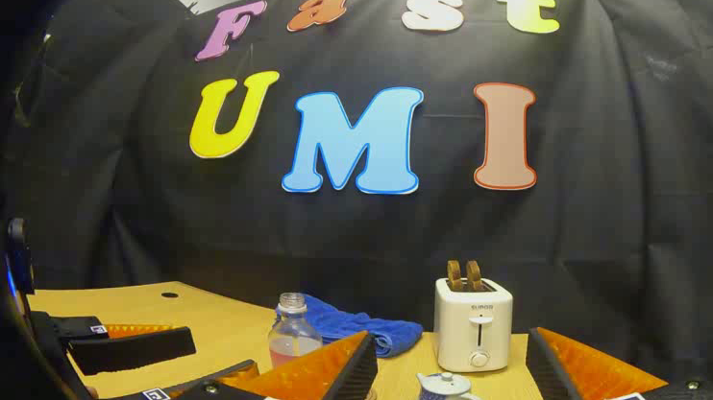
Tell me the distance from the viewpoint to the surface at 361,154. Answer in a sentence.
It's 73.6 cm away.
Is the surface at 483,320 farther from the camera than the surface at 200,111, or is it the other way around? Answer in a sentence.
The farther one is the surface at 200,111.
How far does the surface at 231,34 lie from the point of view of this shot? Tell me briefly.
About 94.5 cm from the camera.
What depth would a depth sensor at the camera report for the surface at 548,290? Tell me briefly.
Close to 58.9 cm.
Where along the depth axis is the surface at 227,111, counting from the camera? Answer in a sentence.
I'd say 83.4 cm.
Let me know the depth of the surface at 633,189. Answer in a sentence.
It's roughly 48.2 cm from the lens.
